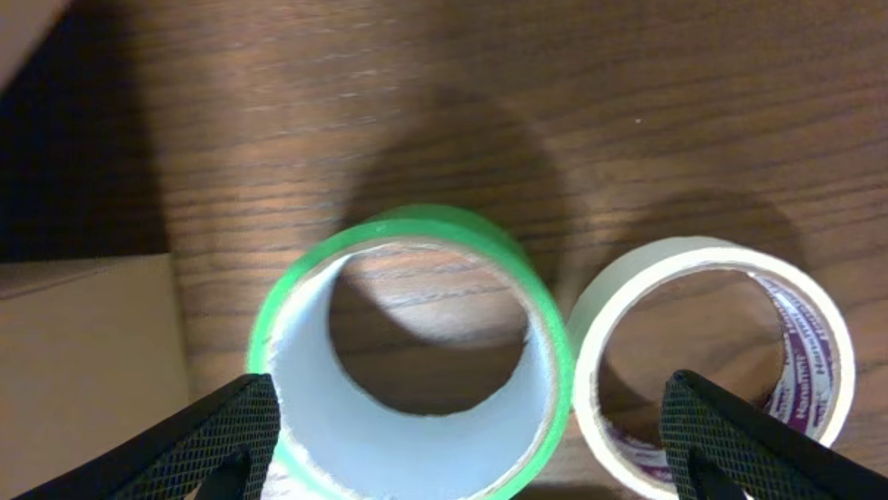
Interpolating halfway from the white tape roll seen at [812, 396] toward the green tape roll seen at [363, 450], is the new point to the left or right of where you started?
Left.
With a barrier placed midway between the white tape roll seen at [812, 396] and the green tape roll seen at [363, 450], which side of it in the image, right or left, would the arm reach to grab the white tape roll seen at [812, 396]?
Right.
